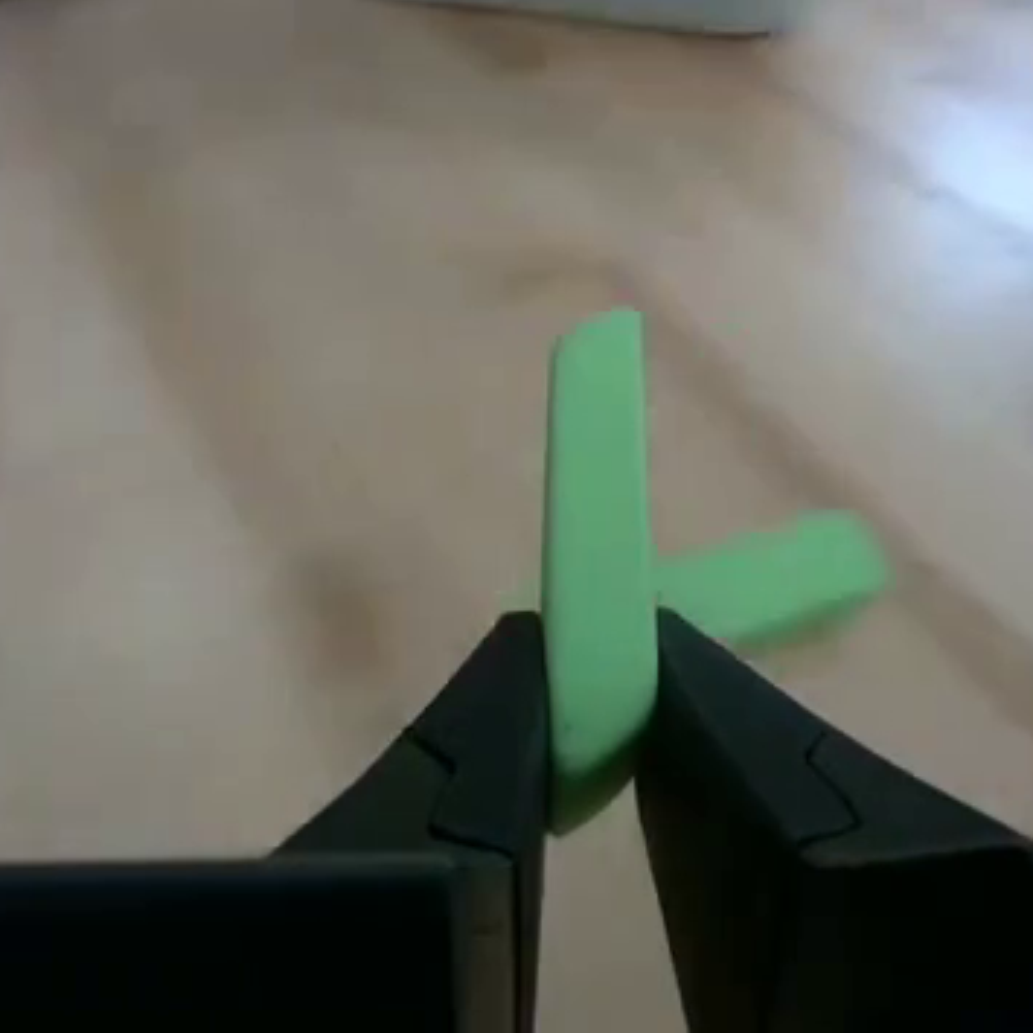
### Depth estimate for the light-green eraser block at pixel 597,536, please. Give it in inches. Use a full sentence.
The estimated depth of the light-green eraser block at pixel 597,536 from the camera is 4.0 inches.

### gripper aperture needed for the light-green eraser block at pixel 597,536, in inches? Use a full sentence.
From the image, the width of the light-green eraser block at pixel 597,536 is estimated at 0.5 inches.

